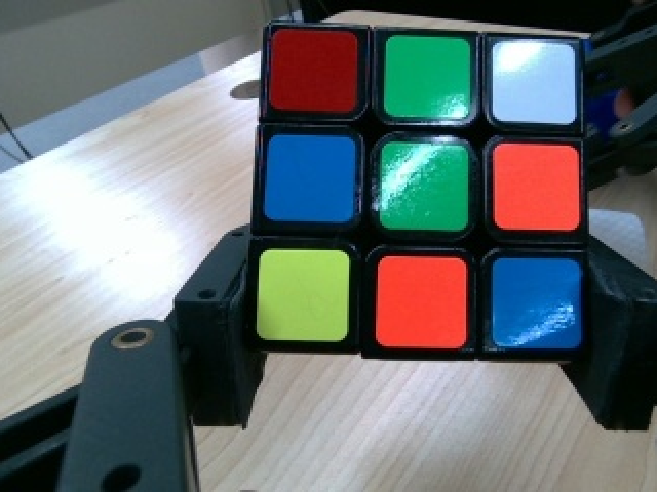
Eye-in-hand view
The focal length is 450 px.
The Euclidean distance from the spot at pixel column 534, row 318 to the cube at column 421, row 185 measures 3.0 cm.
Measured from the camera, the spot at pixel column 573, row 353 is 7.2 cm away.
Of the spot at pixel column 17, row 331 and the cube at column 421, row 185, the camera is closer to the cube at column 421, row 185.
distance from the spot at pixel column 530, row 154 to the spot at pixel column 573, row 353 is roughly 3.4 cm
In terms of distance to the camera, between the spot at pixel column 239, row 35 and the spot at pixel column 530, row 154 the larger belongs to the spot at pixel column 239, row 35.
